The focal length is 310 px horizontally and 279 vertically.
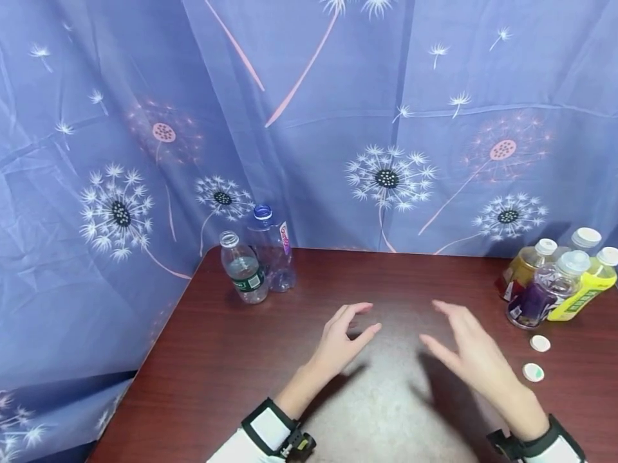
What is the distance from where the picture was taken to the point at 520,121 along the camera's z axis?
450 millimetres

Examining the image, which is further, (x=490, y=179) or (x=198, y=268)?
(x=198, y=268)

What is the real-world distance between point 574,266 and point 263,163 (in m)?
0.560

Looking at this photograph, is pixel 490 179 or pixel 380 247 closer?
pixel 490 179

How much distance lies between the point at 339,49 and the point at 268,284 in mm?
540

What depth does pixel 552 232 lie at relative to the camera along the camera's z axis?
60.9 centimetres

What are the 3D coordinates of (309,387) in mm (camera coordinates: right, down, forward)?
(2, 255, 455)

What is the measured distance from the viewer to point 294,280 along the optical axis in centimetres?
73.8

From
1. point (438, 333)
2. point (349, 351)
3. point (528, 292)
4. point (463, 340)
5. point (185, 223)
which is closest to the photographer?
point (463, 340)

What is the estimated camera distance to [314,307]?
68.8 centimetres

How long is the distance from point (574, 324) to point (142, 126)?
3.066 feet

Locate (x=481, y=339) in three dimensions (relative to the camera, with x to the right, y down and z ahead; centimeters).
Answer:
(23.6, 16.5, 39.8)

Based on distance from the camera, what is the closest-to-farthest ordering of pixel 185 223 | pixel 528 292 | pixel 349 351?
pixel 349 351 → pixel 528 292 → pixel 185 223

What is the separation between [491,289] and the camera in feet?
2.130

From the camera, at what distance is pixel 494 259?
73.6 centimetres

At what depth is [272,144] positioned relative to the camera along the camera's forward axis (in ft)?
1.810

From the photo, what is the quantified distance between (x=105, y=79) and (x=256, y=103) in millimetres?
229

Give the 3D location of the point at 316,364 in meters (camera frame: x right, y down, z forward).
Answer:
(0.012, 0.227, 0.472)

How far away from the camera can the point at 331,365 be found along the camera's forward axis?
469 mm

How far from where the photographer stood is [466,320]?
1.369 feet

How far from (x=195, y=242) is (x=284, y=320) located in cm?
31.0

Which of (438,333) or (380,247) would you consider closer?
(438,333)

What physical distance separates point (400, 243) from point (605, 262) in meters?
0.381
